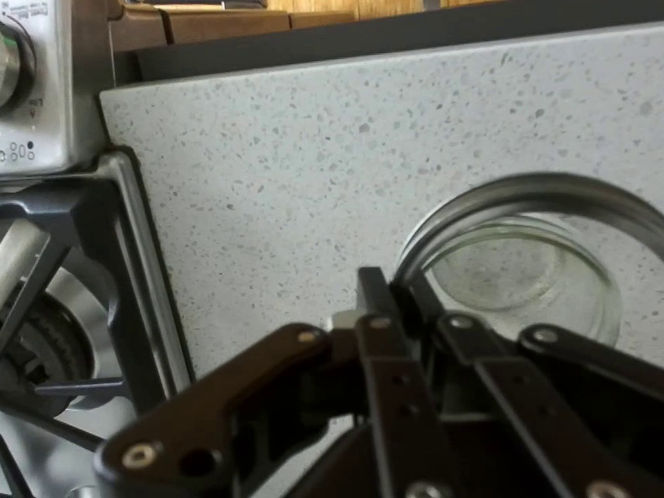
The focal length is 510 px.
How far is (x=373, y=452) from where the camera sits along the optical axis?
82mm

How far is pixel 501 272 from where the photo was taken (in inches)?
10.48

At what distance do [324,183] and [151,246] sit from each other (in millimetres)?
115

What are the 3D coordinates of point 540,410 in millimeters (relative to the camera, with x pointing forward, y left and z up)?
(91, -36, -28)

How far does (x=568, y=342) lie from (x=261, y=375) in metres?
0.07

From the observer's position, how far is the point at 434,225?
0.558 ft

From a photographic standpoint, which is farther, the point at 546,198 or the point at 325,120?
the point at 325,120

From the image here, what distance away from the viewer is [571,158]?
240 mm

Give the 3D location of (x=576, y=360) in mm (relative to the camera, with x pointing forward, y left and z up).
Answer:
(115, -53, -24)

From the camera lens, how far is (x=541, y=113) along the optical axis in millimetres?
235

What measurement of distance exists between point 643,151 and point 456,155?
79 millimetres

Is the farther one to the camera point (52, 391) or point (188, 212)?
point (52, 391)

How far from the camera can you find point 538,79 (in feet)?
0.75

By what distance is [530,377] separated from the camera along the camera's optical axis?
0.10 metres

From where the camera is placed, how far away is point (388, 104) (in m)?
0.25

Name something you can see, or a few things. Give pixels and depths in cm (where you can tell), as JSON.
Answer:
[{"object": "mason jar lid", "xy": [551, 192], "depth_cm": 16.5}, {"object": "clear jar", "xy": [514, 274]}]

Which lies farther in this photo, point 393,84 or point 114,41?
point 114,41

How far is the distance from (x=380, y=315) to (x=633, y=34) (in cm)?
17.3
